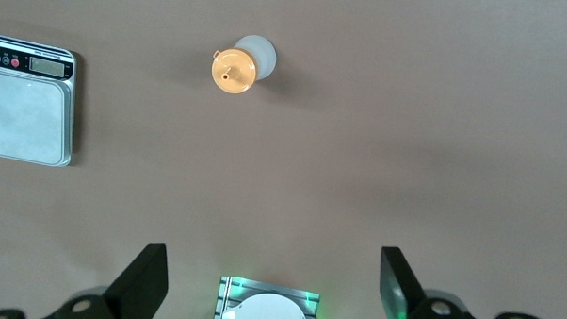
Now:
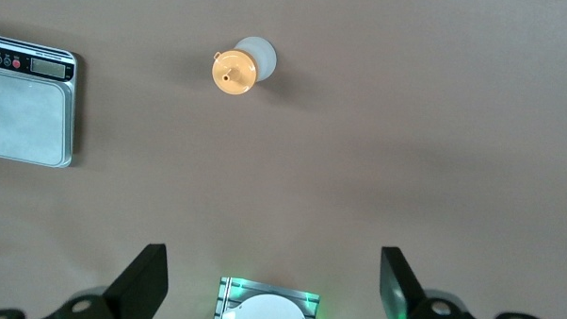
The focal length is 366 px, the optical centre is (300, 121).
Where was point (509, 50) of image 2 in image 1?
[510, 49]
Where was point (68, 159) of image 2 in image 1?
[67, 158]
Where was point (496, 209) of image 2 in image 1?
[497, 208]
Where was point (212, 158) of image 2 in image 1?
[212, 157]
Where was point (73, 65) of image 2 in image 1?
[73, 64]
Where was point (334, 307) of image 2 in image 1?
[335, 306]
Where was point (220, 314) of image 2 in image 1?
[220, 313]
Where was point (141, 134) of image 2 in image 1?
[141, 133]
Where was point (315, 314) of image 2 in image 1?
[315, 313]
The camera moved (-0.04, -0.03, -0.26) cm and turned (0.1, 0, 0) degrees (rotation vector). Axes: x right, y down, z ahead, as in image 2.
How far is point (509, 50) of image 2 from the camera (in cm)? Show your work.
In image 1: (510, 49)
Lens distortion: small
With the camera's turn undone = (510, 49) rotated by (-0.1, 0, 0) degrees = (510, 50)
Parallax in x = 510 - 509 = 1 px, too small to triangulate
Estimated depth ≈ 56.8 cm
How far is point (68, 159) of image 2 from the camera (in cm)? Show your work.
In image 1: (67, 158)
Lens distortion: small
With the camera's turn undone = (67, 158) rotated by (-0.1, 0, 0) degrees = (67, 159)
Parallax in x = 67 - 68 = -1 px, too small to triangulate
Estimated depth ≈ 61.2 cm
